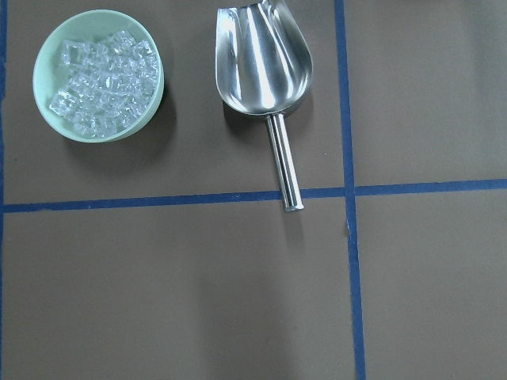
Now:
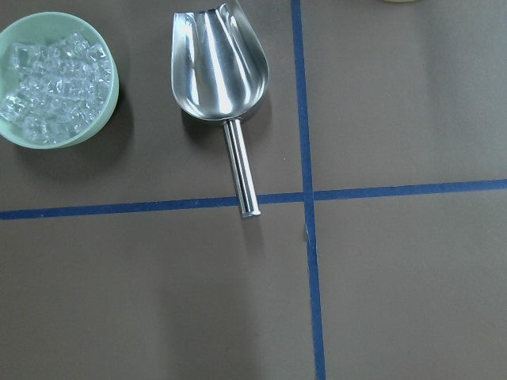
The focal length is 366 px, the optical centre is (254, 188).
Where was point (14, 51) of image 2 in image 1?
[65, 48]
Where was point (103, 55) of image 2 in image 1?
[149, 51]
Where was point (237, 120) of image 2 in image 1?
[280, 115]
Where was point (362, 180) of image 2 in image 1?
[405, 175]
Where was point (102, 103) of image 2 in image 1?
[148, 98]
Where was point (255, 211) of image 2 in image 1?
[298, 205]
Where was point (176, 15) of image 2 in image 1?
[219, 11]
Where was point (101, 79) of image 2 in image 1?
[147, 75]
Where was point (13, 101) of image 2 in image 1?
[65, 97]
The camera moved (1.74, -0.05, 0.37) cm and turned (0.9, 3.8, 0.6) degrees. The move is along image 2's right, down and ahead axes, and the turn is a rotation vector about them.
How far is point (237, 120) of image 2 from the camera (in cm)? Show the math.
Match in image 1: (280, 115)
Lens distortion: small
With the camera's turn undone = (280, 115) rotated by (-0.9, -3.8, -0.6) degrees = (255, 121)
Shift in x = 255 - 237 = 18 px
Pixels from centre = 255 - 254 = 1 px
Depth = (focal length * move right - pixels from centre * move ahead) / shift = (366 * 1.74 - 1 * 0.37) / 18 = (636.84 - 0.37) / 18 = 636.47 / 18 = 35.4 cm
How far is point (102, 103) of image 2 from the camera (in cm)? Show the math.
Match in image 1: (148, 98)
Lens distortion: small
With the camera's turn undone = (148, 98) rotated by (-0.9, -3.8, -0.6) degrees = (121, 103)
Shift in x = 121 - 102 = 19 px
Pixels from centre = 121 - 254 = -133 px
Depth = (focal length * move right - pixels from centre * move ahead) / shift = (366 * 1.74 - (-133) * 0.37) / 19 = (636.84 - (-49.21)) / 19 = 686.05 / 19 = 36.1 cm
